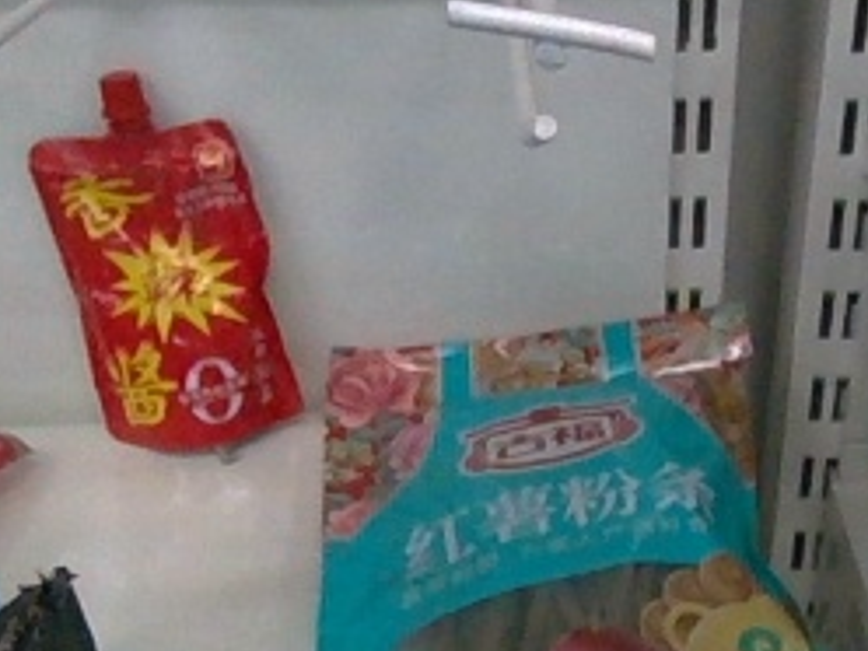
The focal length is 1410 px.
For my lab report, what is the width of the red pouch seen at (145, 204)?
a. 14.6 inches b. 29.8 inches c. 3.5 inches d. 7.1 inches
c
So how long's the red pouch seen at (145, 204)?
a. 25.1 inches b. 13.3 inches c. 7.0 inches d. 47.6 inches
c
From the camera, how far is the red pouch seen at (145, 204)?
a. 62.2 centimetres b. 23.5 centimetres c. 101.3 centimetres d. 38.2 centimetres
a
